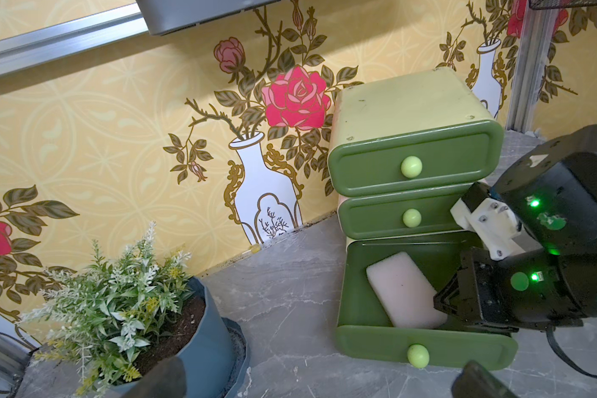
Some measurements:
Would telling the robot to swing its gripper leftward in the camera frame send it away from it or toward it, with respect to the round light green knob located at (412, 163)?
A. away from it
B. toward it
A.
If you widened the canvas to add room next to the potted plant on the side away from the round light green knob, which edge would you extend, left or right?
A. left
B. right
A.
